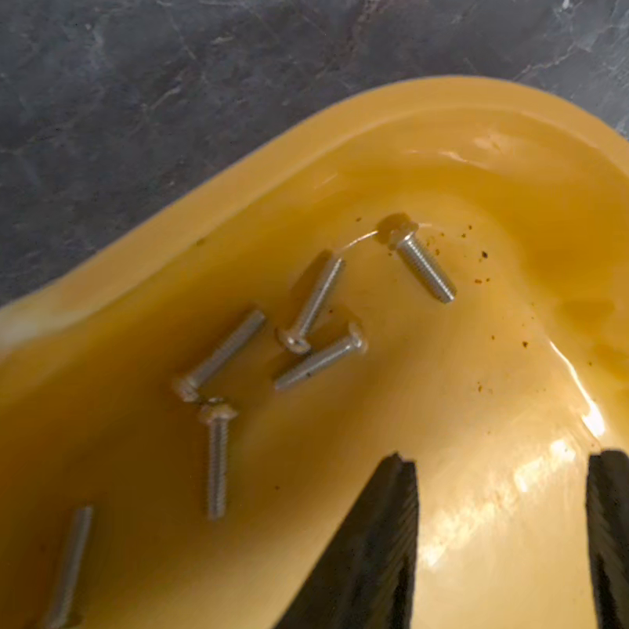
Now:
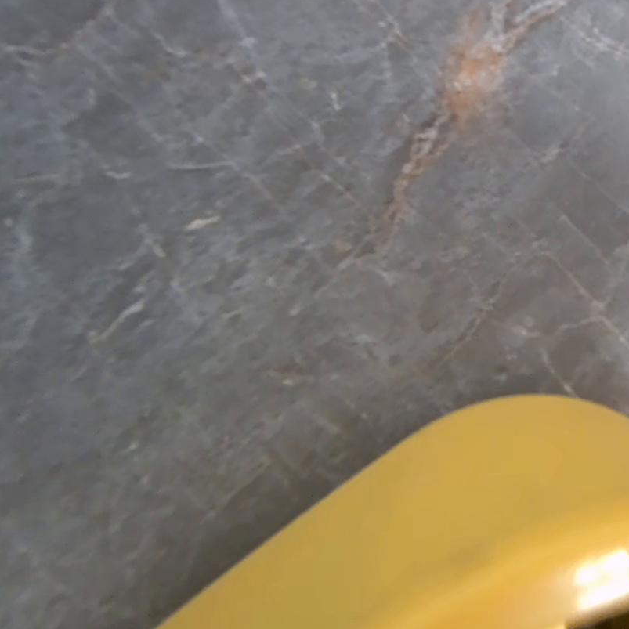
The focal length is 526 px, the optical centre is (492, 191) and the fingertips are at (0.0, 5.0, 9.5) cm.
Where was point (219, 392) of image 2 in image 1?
[233, 152]
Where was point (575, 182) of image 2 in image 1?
[473, 38]
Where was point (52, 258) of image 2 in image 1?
[117, 53]
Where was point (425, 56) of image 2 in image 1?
out of view
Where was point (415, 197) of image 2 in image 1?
[367, 37]
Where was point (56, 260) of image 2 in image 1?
[120, 54]
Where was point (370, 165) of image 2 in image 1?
[336, 14]
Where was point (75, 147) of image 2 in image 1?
out of view
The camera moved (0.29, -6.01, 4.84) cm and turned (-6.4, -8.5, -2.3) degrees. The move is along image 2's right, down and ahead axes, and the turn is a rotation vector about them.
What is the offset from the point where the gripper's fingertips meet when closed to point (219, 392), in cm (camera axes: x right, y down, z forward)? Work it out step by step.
In image 1: (233, 152)
Lens distortion: small
Without the rotation = (233, 152) rotated by (6.4, 8.5, 2.3) degrees = (324, 88)
Disparity in y = 88 - 392 = -304 px
Pixels from centre = 88 - 191 = -103 px
Depth = (focal length * move down - pixels from centre * move ahead) / disparity = (526 * (-6.01) - (-103) * 4.84) / (-304) = (-3161.26 - (-498.52)) / (-304) = -2662.74 / (-304) = 8.8 cm
Right of the camera ≈ -4.5 cm
Down from the camera ≈ 3.1 cm
From the fingertips = (right, down, depth) - fingertips = (-4.5, 3.1, 8.8) - (0.0, 5.0, 9.5) = (-4.5, -1.9, -0.7) cm
Would the fingertips close on that exact spot? no
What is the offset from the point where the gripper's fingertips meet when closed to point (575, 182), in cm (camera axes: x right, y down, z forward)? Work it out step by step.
In image 1: (473, 38)
Lens distortion: small
Without the rotation = (473, 38) rotated by (6.4, 8.5, 2.3) degrees = (560, -29)
Disparity in y = -29 - 182 = -211 px
Pixels from centre = -29 - 191 = -220 px
Depth = (focal length * move down - pixels from centre * move ahead) / disparity = (526 * (-6.01) - (-220) * 4.84) / (-211) = (-3161.26 - (-1064.8)) / (-211) = -2096.46 / (-211) = 9.9 cm
Right of the camera = (x - centre x) * depth / focal length = (575 - 492) * 9.9 / 526 = 1.6 cm
Down from the camera = (y - centre y) * depth / focal length = (182 - 191) * 9.9 / 526 = -0.2 cm
From the fingertips = (right, down, depth) - fingertips = (1.6, -0.2, 9.9) - (0.0, 5.0, 9.5) = (1.6, -5.2, 0.4) cm
Would the fingertips close on that exact spot? no
